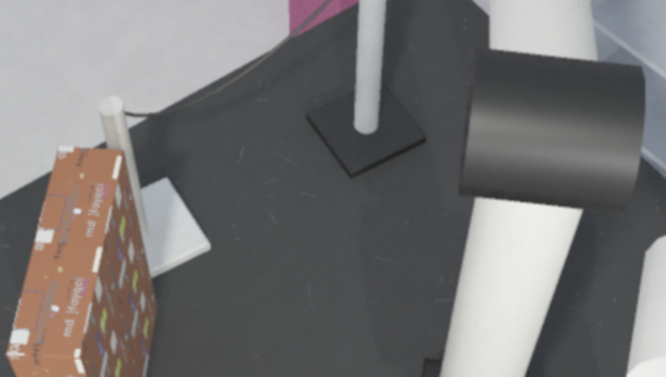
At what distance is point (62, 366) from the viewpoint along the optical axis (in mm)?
1047

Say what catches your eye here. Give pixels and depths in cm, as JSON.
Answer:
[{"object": "box", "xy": [86, 317], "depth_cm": 105.4}]

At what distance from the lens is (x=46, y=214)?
1.11m

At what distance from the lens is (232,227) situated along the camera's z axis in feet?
4.78

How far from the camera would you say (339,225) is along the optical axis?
1.46 meters

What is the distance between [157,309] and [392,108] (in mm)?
381

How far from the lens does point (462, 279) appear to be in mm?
951

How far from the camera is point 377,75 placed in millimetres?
1430

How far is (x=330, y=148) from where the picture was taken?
150.9 centimetres

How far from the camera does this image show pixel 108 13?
267.8 centimetres

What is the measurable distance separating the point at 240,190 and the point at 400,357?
285 mm

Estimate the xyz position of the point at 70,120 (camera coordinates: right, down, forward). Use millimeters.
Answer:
(-519, -135, 2516)

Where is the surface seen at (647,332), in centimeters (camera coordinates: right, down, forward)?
(21.0, 9.6, 82.7)
